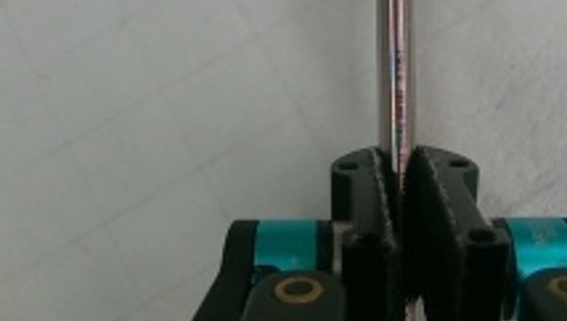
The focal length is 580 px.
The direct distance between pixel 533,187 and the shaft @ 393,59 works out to 4.1 centimetres.
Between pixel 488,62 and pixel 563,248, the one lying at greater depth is pixel 488,62.
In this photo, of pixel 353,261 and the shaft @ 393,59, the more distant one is the shaft @ 393,59.
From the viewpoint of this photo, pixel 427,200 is 8.6 centimetres away.
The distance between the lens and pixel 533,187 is 11.2 centimetres.
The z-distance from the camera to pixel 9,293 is 12.7 centimetres.
